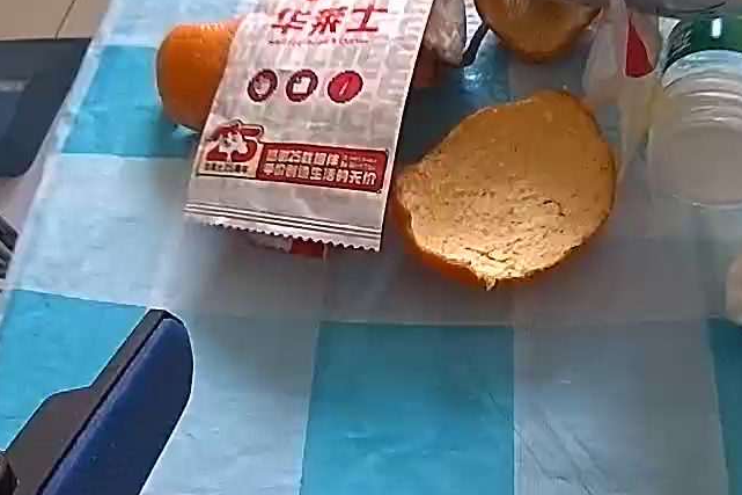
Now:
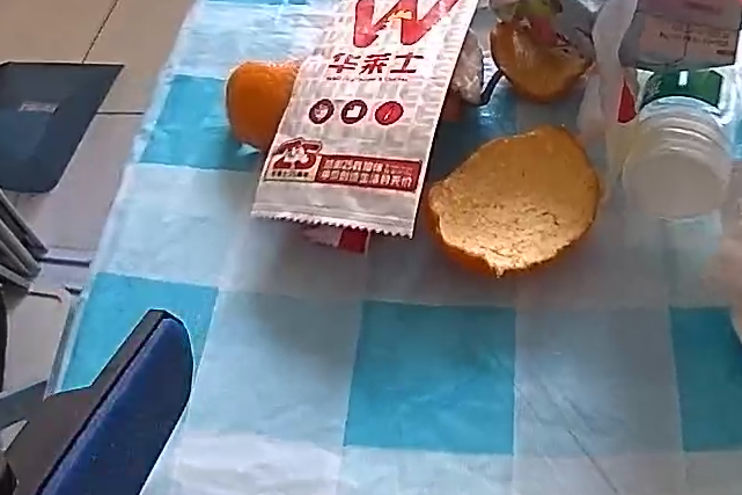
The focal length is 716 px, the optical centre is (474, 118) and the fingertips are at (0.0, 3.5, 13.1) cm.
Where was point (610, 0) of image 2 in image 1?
out of view
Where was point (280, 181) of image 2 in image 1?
[215, 176]
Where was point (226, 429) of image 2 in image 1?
[158, 487]
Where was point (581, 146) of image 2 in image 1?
[589, 113]
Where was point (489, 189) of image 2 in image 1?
[475, 172]
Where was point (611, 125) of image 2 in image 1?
[623, 84]
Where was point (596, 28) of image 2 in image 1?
out of view
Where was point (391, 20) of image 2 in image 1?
out of view
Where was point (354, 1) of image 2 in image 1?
out of view
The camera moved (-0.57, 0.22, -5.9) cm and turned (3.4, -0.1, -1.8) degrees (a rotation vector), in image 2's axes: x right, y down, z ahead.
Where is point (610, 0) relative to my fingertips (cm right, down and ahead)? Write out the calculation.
In image 1: out of view, so can't triangulate
Depth: about 24.4 cm
Right of the camera = (x - centre x) * depth / focal length = (610 - 474) * 24.4 / 716 = 4.6 cm
Down from the camera = (y - centre y) * depth / focal length = (0 - 118) * 24.4 / 716 = -4.0 cm
From the fingertips = (right, down, depth) - fingertips = (4.6, -4.0, 24.4) - (0.0, 3.5, 13.1) = (4.6, -7.5, 11.3) cm
If I closed now, would that point be between the fingertips? no
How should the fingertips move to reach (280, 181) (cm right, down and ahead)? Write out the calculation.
In image 1: (215, 176)
Lens distortion: too large to triangulate
Depth: about 26.0 cm
Right of the camera: about -7.2 cm
Down from the camera: about 2.3 cm
From the fingertips = (right, down, depth) - fingertips = (-7.2, 2.3, 26.0) - (0.0, 3.5, 13.1) = (-7.2, -1.2, 12.9) cm
If I closed now, would that point be between the fingertips? no
